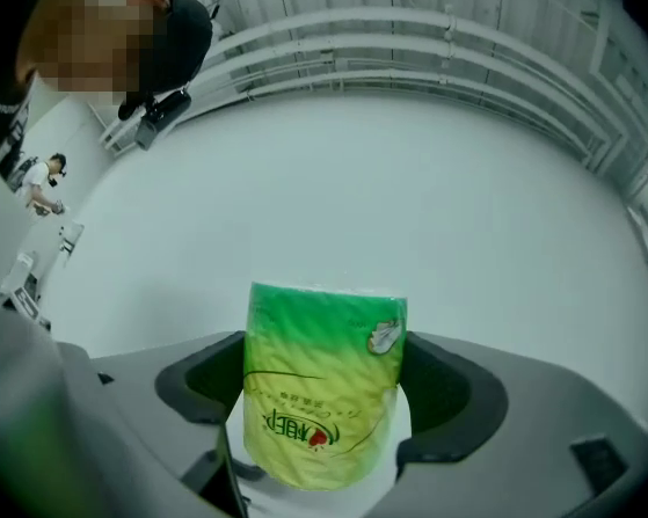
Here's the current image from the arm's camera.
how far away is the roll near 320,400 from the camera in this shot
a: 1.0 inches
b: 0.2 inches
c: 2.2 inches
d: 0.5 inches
c: 2.2 inches
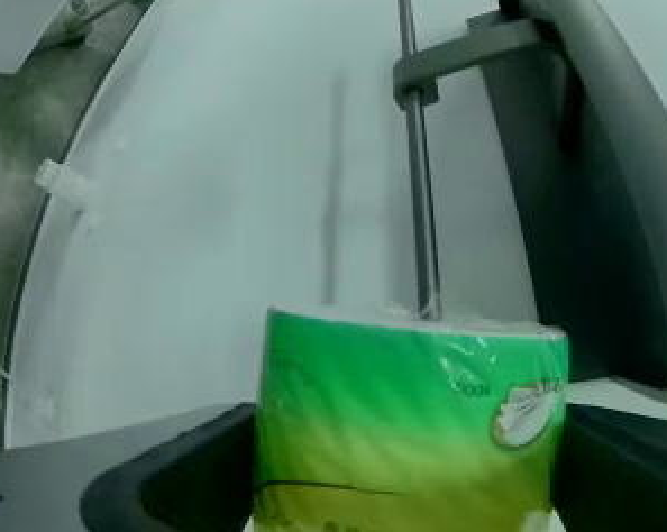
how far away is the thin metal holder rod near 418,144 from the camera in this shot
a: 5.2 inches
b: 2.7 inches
a: 5.2 inches
